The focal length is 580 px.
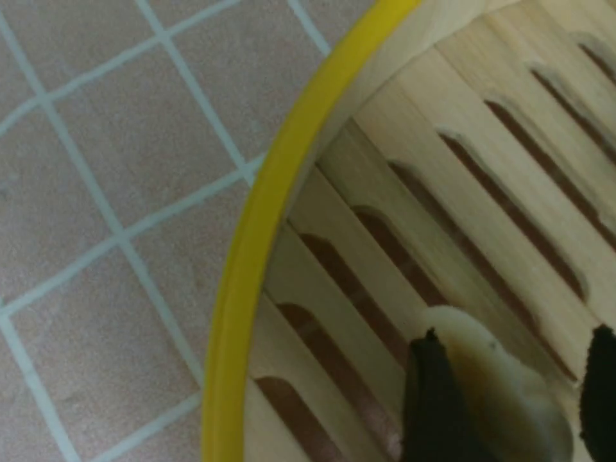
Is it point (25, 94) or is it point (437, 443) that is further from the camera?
point (25, 94)

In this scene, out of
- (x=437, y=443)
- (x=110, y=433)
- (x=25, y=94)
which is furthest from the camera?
(x=25, y=94)

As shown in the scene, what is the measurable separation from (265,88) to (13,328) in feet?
0.36

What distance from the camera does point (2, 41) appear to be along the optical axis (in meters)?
0.19

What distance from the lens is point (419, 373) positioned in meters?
0.10

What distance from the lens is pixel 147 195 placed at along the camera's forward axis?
0.600 ft

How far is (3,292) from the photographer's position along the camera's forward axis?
0.17 metres

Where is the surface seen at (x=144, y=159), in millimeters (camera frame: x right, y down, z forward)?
(-53, -23, 185)

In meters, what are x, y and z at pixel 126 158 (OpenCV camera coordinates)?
(-0.058, -0.023, 0.185)

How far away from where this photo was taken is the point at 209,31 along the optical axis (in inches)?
7.74

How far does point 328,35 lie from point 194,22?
0.04 meters

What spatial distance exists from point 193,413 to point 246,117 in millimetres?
94

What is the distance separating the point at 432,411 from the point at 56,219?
13.8 cm

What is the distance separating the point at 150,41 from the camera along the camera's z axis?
195 millimetres

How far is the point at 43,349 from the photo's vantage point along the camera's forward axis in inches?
6.74

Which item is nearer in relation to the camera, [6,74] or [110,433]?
[110,433]

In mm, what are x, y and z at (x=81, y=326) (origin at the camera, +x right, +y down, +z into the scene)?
(-68, 29, 173)

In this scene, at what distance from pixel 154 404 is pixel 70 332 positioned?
34 millimetres

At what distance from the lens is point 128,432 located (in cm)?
16.6

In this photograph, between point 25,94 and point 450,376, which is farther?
point 25,94

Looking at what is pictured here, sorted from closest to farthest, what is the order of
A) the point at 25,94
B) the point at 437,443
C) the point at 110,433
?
1. the point at 437,443
2. the point at 110,433
3. the point at 25,94

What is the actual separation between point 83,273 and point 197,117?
6.1 cm

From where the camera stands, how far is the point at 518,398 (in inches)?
5.07
